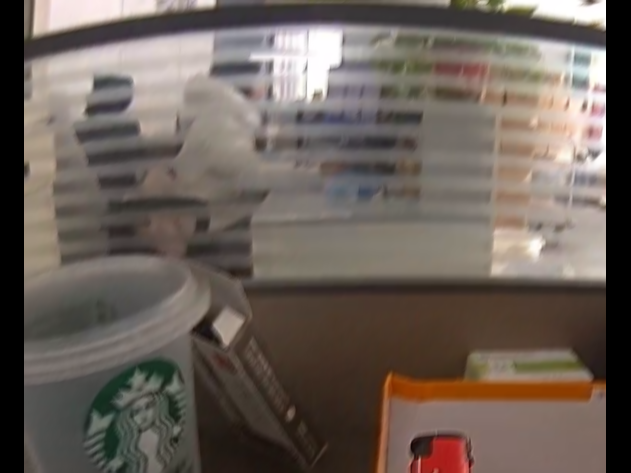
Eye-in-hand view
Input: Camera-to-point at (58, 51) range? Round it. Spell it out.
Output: Forty-three centimetres
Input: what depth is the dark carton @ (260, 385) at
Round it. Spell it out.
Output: Thirty-seven centimetres
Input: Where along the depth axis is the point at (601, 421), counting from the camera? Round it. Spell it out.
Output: Thirty-three centimetres
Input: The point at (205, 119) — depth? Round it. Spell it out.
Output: Forty-four centimetres
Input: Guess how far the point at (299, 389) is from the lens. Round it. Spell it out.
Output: Forty-seven centimetres
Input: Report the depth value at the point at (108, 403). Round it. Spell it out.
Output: Twenty-eight centimetres
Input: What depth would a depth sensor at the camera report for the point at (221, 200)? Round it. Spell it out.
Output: Forty-five centimetres
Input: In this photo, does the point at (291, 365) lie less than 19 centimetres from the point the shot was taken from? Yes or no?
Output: No
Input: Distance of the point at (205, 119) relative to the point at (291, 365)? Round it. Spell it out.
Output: Twenty-one centimetres
